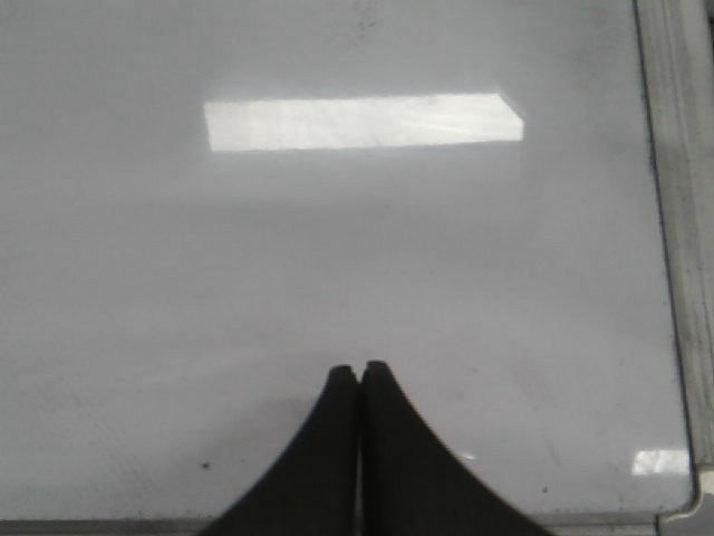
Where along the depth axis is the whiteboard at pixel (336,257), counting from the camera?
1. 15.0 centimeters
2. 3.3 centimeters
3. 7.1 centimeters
1
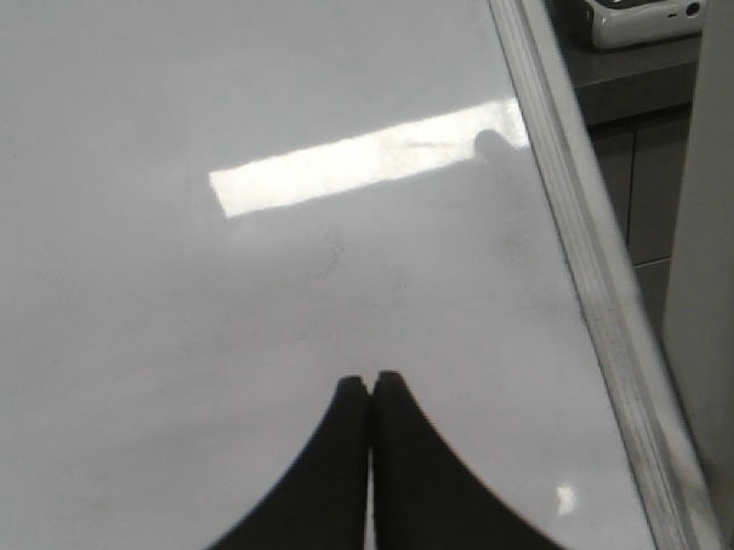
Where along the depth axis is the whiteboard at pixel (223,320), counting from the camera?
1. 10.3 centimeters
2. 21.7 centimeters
2
